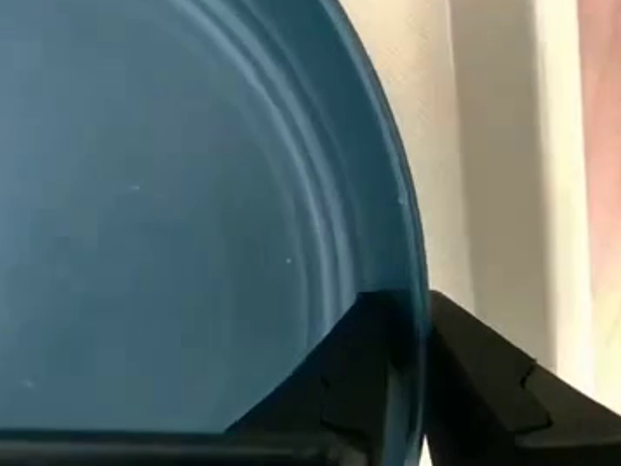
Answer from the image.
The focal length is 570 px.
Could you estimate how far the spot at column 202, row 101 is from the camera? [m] 0.12 meters
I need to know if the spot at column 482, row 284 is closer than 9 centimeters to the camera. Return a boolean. False
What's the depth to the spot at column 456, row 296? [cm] 15 centimeters
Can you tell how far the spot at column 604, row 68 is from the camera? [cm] 14 centimeters
